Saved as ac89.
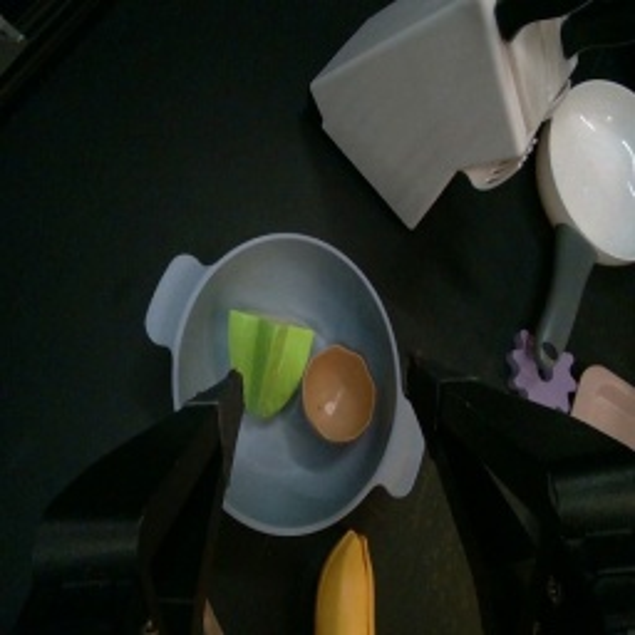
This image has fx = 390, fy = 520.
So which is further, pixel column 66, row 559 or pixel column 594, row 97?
pixel column 594, row 97
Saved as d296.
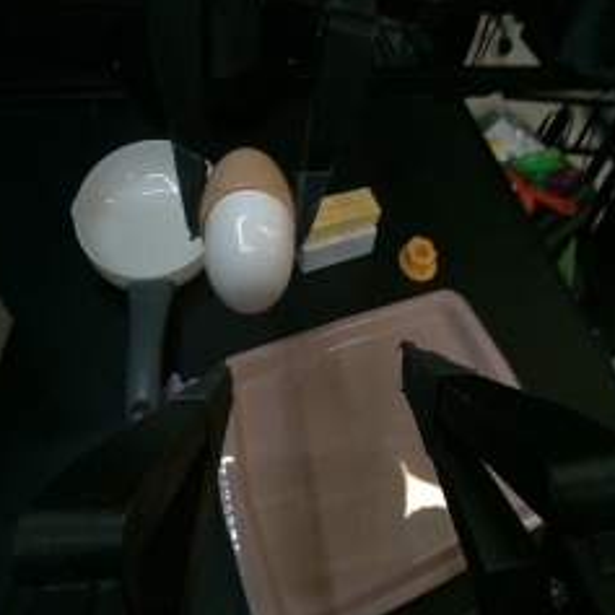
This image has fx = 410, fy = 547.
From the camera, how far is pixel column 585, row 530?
7.1 cm
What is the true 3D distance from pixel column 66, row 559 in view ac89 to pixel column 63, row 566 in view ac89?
0.1 cm
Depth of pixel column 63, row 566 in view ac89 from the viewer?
6.9 cm
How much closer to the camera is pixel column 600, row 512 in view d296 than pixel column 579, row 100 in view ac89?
28.4 cm
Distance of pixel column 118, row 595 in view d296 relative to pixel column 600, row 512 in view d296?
8.5 cm
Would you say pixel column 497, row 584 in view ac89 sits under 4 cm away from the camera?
no
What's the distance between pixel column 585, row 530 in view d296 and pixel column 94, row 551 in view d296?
8.6 cm
